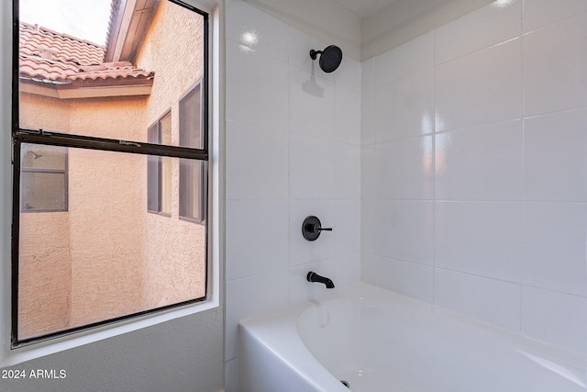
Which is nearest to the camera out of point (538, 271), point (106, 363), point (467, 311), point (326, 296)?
point (106, 363)

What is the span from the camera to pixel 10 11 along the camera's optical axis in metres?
0.88

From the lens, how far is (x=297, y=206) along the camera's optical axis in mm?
1554

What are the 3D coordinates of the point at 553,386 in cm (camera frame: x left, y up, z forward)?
(-99, -72, 103)

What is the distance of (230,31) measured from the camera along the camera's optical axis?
129 cm

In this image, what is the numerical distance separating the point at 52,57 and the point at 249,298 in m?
1.26

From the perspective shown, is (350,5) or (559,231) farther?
(350,5)

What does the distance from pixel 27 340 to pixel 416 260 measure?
177 centimetres

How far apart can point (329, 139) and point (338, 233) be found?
0.61 metres

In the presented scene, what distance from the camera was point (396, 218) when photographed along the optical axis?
1703mm

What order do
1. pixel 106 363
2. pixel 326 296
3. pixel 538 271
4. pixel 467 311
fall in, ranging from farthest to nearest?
1. pixel 326 296
2. pixel 467 311
3. pixel 538 271
4. pixel 106 363

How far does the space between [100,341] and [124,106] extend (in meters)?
0.90

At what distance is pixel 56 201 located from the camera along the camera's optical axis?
3.19ft

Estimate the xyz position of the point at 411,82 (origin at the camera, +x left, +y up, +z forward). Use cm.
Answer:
(-70, 68, 162)

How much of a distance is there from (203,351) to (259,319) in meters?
0.28

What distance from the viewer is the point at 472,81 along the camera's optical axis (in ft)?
4.51

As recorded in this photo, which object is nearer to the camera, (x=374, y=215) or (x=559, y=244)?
(x=559, y=244)

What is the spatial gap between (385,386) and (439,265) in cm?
70

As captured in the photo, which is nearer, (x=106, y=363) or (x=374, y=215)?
(x=106, y=363)

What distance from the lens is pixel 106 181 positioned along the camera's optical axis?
1.07 m

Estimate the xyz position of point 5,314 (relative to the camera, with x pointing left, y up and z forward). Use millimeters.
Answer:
(922, -378, 872)

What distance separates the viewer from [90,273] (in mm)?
1045

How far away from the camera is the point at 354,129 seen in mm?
1859
